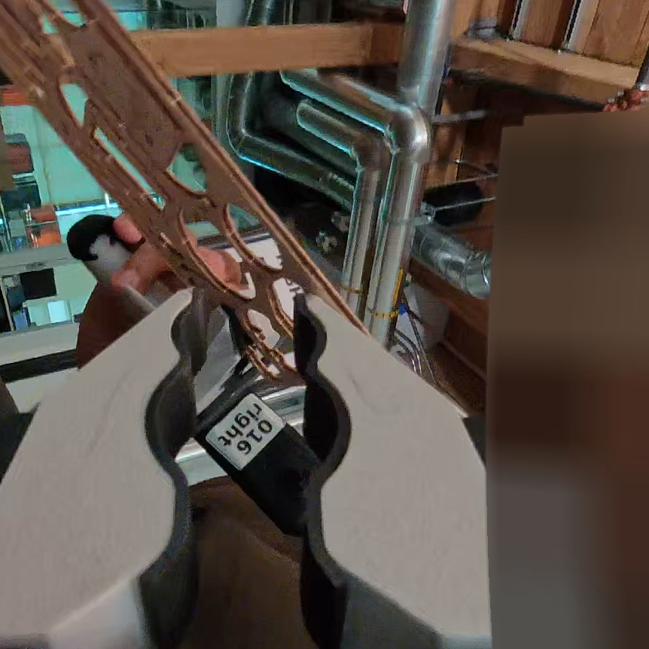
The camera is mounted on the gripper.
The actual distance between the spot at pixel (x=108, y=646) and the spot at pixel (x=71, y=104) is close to 15.0 cm.
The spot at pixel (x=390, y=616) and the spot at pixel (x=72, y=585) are 3.6 cm apart.
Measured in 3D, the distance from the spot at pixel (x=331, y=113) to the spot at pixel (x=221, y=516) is 315.4 cm.
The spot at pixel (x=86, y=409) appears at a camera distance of 9.1 cm.
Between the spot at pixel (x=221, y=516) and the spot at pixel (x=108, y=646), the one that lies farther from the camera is the spot at pixel (x=221, y=516).
